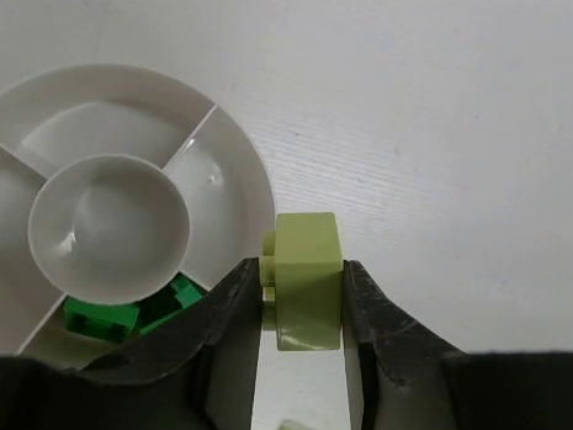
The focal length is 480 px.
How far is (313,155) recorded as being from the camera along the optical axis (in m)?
0.344

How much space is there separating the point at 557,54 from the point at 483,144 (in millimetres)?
110

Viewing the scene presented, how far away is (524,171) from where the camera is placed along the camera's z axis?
389 millimetres

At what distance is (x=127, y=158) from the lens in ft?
0.658

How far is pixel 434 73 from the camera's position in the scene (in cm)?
36.6

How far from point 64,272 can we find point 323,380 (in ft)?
0.688

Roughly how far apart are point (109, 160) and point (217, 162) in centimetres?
11.7

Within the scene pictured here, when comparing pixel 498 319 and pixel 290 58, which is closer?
pixel 290 58

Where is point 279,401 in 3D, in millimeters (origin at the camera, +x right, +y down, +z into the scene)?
(-5, 132, 341)

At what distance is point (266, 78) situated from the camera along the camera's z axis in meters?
0.334

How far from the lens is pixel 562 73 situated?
398 mm

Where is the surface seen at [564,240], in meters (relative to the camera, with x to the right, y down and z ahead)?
(0.242, 0.022, 0.401)

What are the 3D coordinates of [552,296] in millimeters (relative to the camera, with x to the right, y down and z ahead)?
(230, 70, 399)

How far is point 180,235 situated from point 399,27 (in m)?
0.248

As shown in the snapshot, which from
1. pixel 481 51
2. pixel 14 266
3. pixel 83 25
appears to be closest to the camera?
pixel 14 266

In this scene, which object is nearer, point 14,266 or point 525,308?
point 14,266

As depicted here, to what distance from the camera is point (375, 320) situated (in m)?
0.093

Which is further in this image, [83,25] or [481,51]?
[481,51]

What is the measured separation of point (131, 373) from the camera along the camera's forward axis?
0.220ft

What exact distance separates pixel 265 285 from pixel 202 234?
187 millimetres

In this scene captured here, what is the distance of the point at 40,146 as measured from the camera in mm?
278

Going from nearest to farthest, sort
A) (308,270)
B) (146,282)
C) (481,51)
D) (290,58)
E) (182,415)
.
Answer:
(182,415), (308,270), (146,282), (290,58), (481,51)

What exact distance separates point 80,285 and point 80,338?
66 mm
